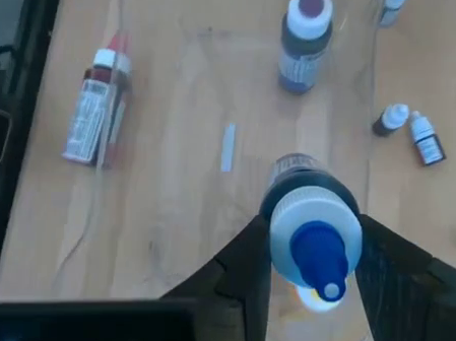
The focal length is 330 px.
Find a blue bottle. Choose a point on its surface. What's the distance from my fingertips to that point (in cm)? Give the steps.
Where the fingertips would meet: pixel (310, 235), depth ~ 10.9 cm
Blue bottle: pixel (309, 235), depth ~ 8.7 cm
Ahead = object depth - fingertip depth = 8.7 - 10.9 = -2.2 cm
Right of the fingertips ~ -0.2 cm
Down from the fingertips ~ -0.4 cm
Total distance = sqrt(ahead**2 + right**2 + down**2) = sqrt((-2.2)**2 + (-0.2)**2 + (-0.4)**2) = 2.2 cm
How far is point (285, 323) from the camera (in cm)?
27.1
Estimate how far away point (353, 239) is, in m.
0.090
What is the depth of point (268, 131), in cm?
29.4
